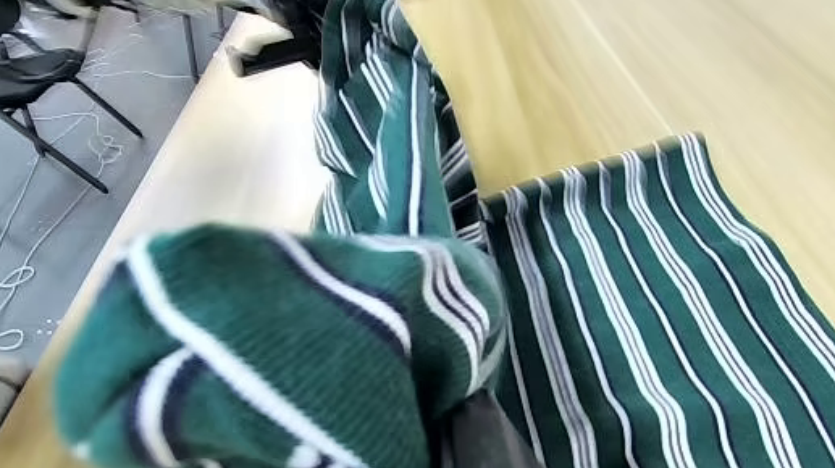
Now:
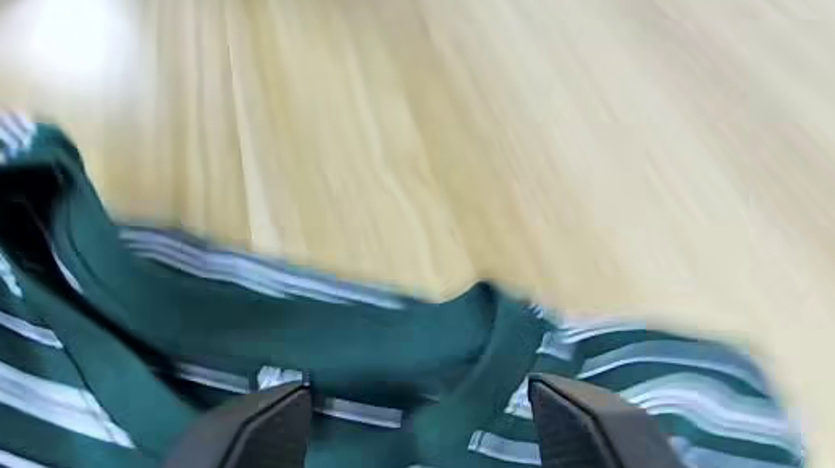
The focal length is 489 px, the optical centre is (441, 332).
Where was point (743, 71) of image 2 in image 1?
out of view
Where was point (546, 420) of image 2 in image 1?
on the gripper
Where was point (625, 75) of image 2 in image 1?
out of view
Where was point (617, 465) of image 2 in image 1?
on the gripper
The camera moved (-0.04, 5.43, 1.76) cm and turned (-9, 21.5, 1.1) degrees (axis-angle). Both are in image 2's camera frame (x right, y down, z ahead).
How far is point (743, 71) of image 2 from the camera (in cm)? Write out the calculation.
Same point in image 1: out of view, so can't triangulate
Depth by eye ~ 29.7 cm
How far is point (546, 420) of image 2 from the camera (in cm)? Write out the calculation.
Same point in image 1: it moves with the camera, so can't triangulate
Depth by eye ~ 9.1 cm
